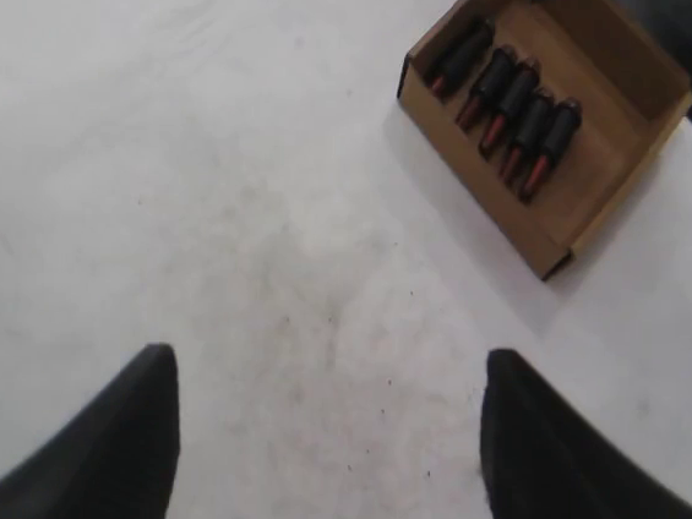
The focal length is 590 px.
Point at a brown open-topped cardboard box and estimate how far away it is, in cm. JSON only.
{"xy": [584, 41], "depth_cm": 44.0}
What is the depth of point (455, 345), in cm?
35.2
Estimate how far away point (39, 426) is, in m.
0.313
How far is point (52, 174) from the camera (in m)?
0.367
